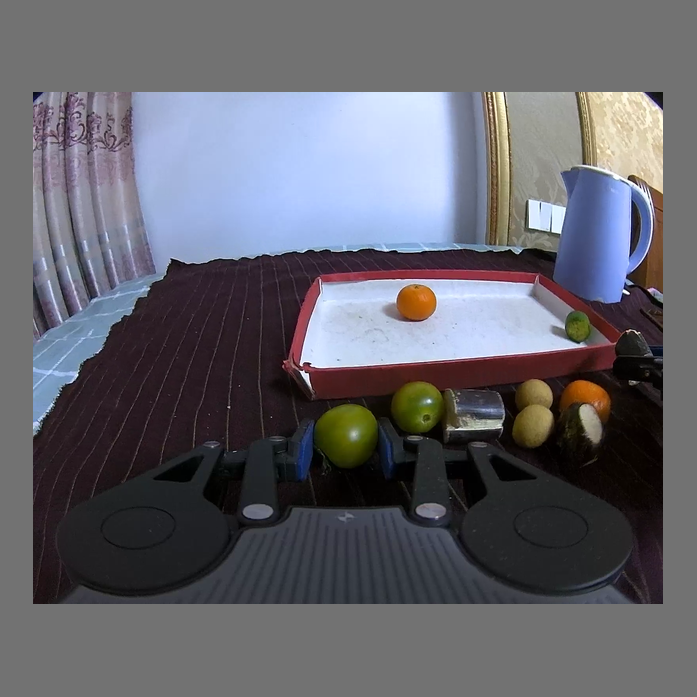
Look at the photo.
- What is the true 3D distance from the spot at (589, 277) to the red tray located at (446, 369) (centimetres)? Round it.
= 39
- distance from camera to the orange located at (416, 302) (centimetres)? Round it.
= 29
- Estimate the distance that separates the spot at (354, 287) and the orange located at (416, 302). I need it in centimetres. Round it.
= 9
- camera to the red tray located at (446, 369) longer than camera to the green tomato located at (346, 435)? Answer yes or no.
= Yes.
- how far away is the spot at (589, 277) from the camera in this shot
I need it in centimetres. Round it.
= 35
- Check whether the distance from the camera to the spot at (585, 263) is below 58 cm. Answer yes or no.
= Yes.
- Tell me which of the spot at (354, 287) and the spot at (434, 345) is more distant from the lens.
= spot at (354, 287)
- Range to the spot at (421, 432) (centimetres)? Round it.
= 17
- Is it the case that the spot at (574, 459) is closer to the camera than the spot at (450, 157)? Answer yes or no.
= Yes.
